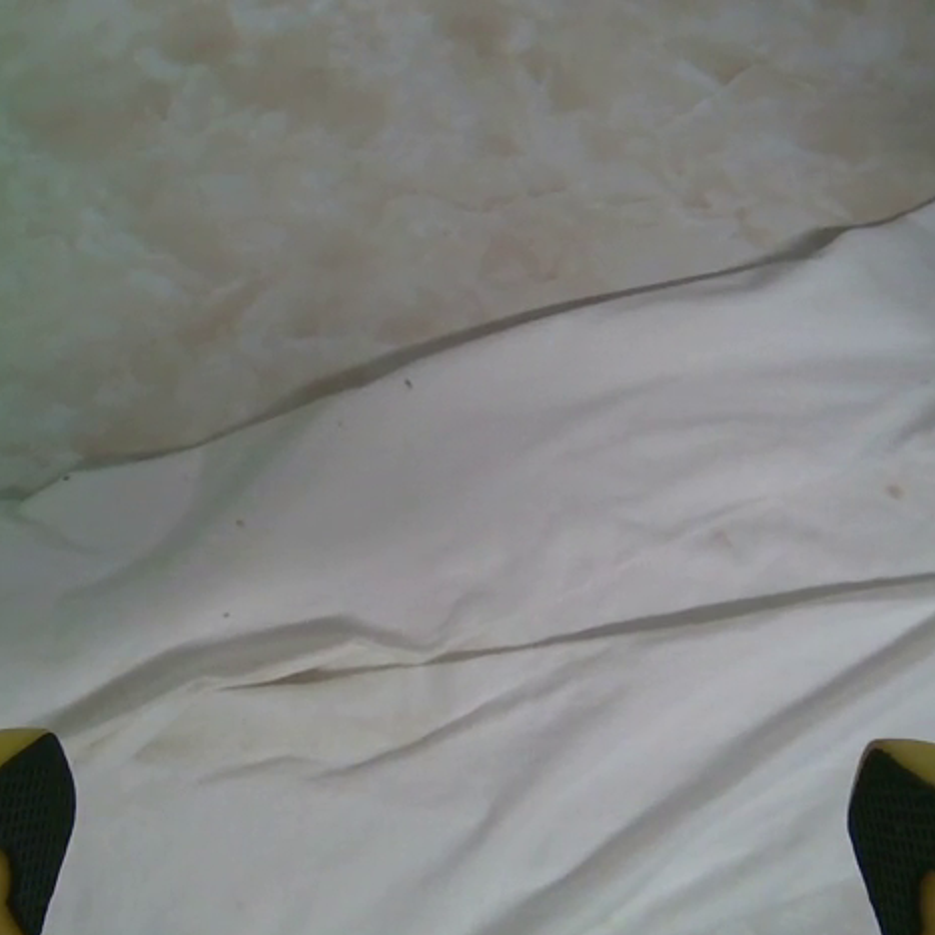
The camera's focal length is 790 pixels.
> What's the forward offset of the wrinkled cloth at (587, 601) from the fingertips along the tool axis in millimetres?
190 mm
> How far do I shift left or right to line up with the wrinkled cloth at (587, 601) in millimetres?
50 mm to the right
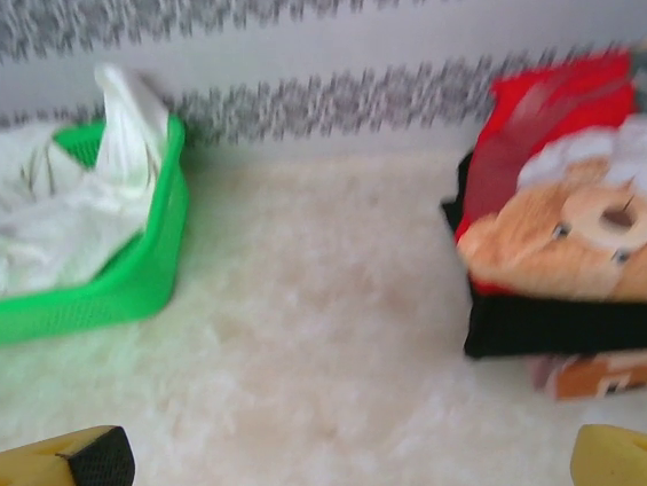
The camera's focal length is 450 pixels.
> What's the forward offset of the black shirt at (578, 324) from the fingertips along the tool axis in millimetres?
188 mm
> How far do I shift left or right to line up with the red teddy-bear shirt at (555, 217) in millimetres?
138 mm to the right
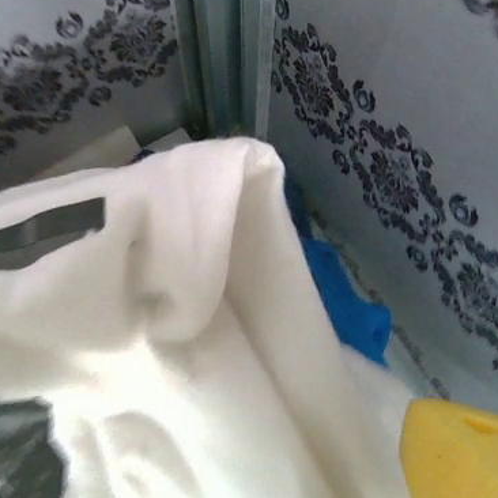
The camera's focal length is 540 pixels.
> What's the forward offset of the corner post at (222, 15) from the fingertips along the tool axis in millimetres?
200 mm
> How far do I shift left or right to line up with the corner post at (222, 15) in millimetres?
16 mm to the right
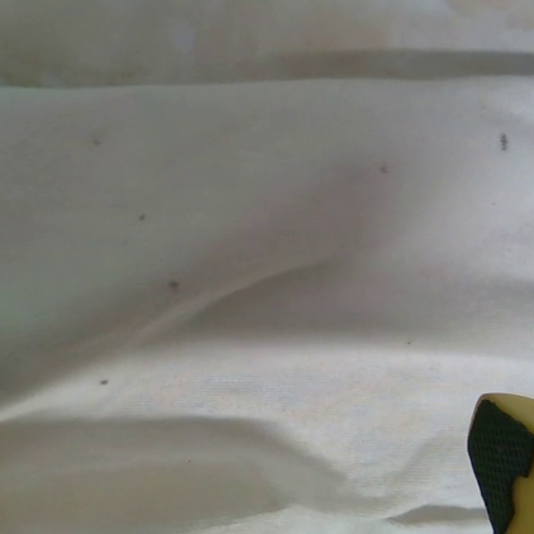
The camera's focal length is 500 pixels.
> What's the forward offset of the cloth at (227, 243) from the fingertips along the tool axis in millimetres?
43 mm
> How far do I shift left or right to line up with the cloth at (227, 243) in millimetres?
1 mm to the right
